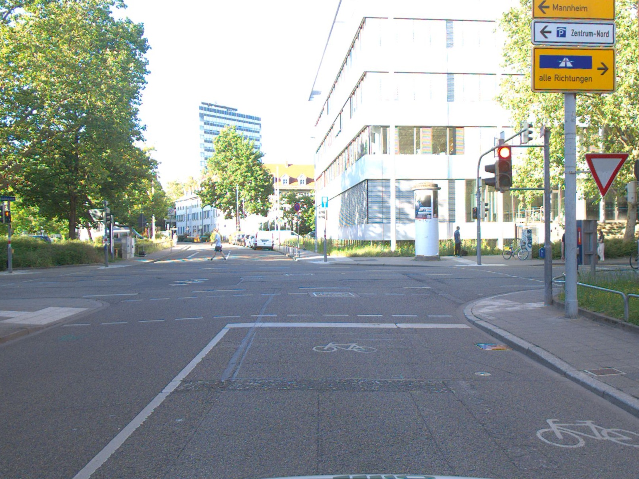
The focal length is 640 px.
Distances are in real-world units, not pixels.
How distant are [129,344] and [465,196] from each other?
49168 mm

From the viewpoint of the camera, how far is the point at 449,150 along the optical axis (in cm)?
4761

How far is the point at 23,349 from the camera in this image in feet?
32.5

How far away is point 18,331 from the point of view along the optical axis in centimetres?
1135

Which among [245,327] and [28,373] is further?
[245,327]

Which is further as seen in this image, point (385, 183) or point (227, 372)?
point (385, 183)

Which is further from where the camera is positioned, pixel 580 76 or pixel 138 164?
pixel 138 164

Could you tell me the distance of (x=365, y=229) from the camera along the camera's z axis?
47745 mm

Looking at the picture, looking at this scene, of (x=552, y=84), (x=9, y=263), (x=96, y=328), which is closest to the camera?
(x=552, y=84)

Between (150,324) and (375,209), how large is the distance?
36.0 meters

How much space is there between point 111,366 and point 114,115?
28460 millimetres

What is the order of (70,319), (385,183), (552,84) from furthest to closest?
1. (385,183)
2. (70,319)
3. (552,84)

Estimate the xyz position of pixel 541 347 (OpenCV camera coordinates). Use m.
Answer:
(3.02, 1.40, 8.65)

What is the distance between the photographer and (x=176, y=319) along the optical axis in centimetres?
1250

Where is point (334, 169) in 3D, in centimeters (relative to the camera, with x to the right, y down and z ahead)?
(162, -738, 7146)

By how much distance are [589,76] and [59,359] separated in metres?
9.45

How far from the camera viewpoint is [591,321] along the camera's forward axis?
413 inches

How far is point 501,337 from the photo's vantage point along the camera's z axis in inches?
404

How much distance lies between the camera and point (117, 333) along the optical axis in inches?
439

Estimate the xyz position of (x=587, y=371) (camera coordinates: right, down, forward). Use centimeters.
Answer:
(311, 146, 735)

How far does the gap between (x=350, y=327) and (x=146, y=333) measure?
3433 millimetres

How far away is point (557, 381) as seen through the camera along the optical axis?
23.0 ft

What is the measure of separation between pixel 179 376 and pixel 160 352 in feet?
6.01
